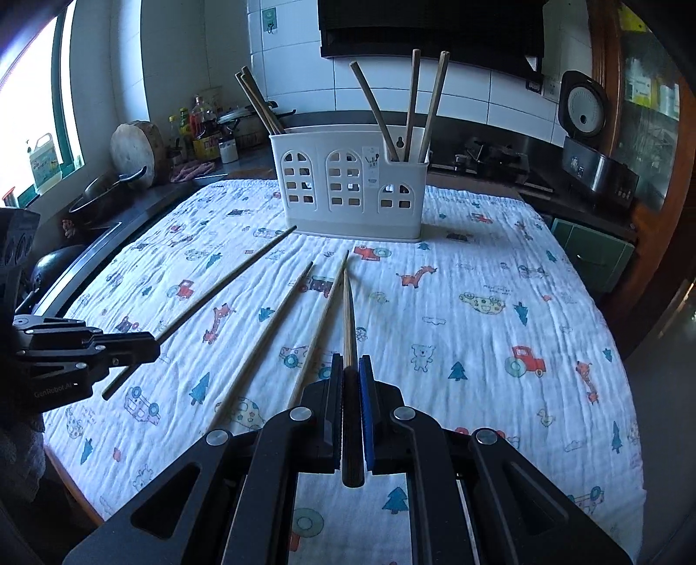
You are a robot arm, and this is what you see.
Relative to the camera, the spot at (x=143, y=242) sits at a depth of 40.2 cm.
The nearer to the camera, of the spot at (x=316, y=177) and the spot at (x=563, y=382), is the spot at (x=563, y=382).
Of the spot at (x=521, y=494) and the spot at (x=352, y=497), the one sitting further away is the spot at (x=352, y=497).
